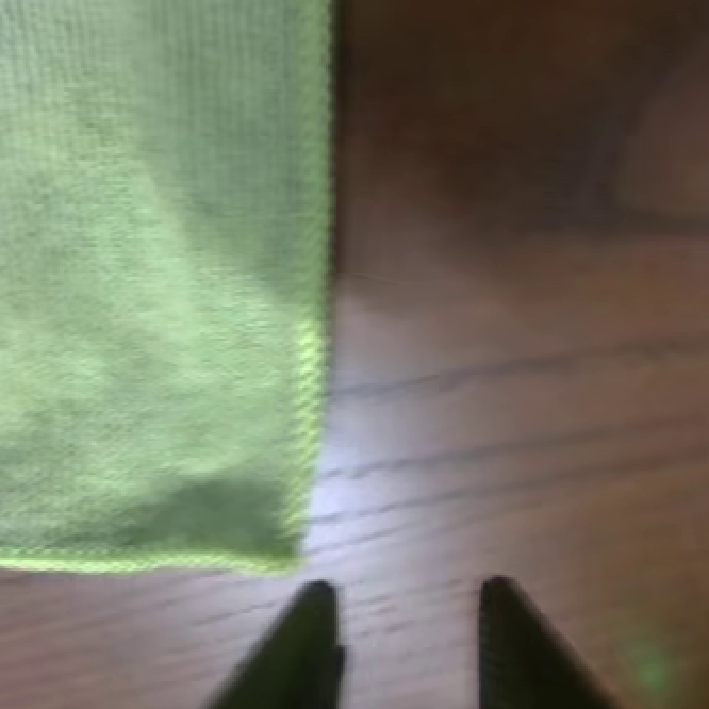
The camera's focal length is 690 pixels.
[request] aligned with the green cloth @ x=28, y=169 within 50 millimeters?
[reply] No.
[request] What's the approach distance from the fingertips to the green cloth? Use millimeters.
[reply] Around 56 millimeters forward.
